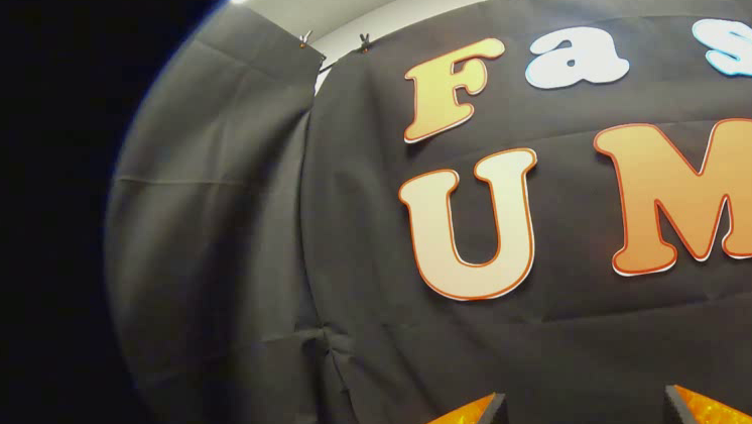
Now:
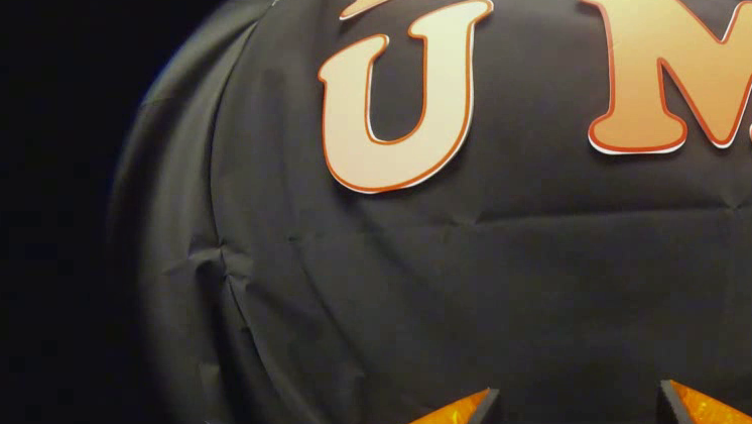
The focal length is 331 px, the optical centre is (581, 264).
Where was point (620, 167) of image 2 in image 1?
[635, 282]
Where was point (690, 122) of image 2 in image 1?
[678, 246]
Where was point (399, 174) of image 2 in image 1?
[484, 288]
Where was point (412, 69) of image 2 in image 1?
[483, 207]
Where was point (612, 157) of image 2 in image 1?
[629, 277]
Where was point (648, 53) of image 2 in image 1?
[648, 196]
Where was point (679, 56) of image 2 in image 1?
[669, 194]
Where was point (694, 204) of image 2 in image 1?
[686, 301]
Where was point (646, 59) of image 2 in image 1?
[647, 202]
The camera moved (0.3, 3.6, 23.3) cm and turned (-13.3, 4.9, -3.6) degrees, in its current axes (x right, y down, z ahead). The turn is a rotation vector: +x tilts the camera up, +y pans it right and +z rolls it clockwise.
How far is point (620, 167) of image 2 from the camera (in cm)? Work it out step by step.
In image 1: (635, 282)
Lens distortion: too large to triangulate
Depth: about 39.9 cm
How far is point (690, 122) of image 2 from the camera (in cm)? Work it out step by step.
In image 1: (678, 246)
Lens distortion: too large to triangulate
Depth: about 38.0 cm
